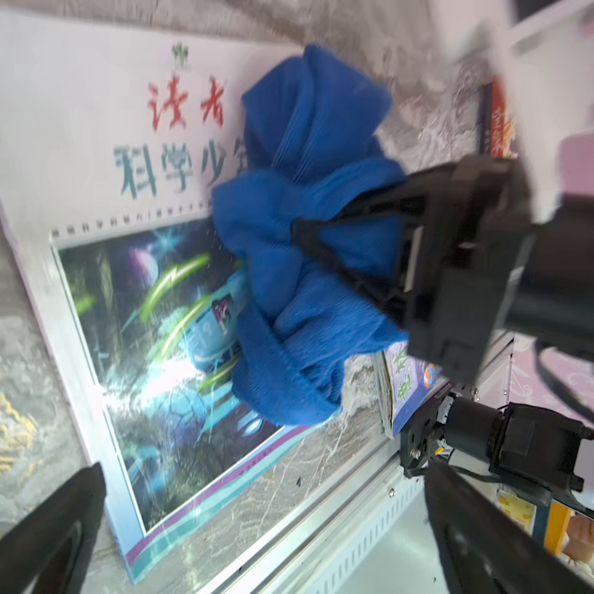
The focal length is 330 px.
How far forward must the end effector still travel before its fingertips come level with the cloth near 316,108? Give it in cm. 13.0
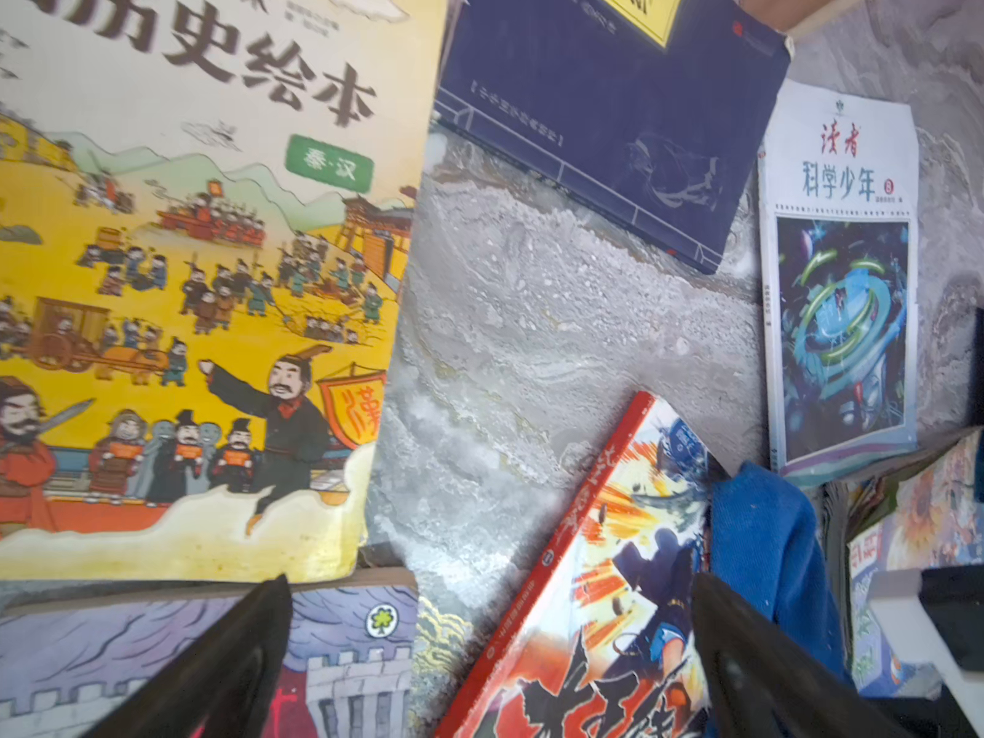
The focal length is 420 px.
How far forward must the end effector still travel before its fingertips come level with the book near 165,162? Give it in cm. 9.1
